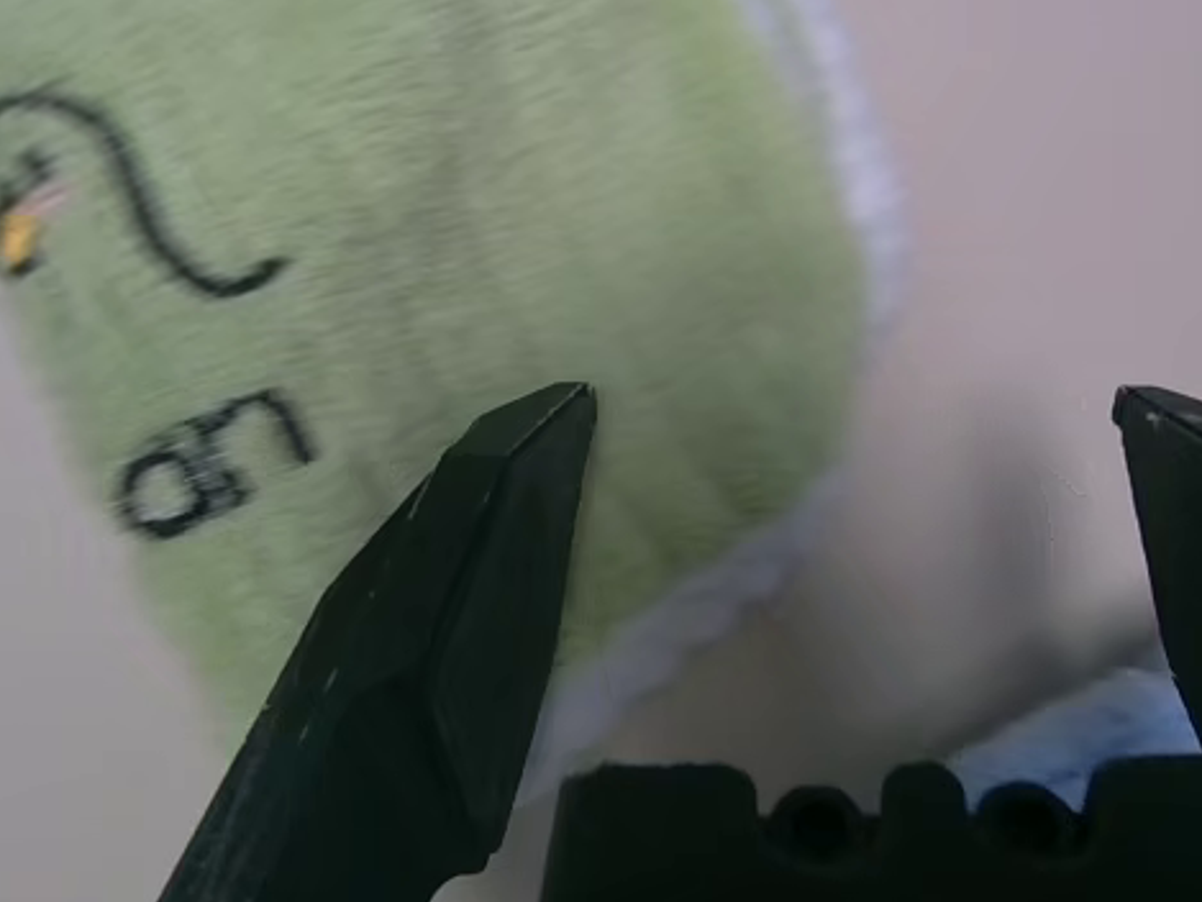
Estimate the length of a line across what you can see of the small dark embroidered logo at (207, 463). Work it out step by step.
Real span: about 1.2 cm
Edge pixels: (187, 422), (232, 511)
Apparent span = sqrt((232 - 187)^2 + (511 - 422)^2) = 100 px
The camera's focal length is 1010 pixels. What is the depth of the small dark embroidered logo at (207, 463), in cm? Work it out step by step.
Distance from the camera = focal length * real span / apparent span = 1010 * 1.2 / 100 = 12.1 cm
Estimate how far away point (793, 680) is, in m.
0.146
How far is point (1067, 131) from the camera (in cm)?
17.6
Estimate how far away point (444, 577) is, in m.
0.084
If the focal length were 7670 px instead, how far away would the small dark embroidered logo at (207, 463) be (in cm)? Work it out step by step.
Distance from the camera = focal length * real span / apparent span = 7670 * 1.2 / 100 = 92.0 cm
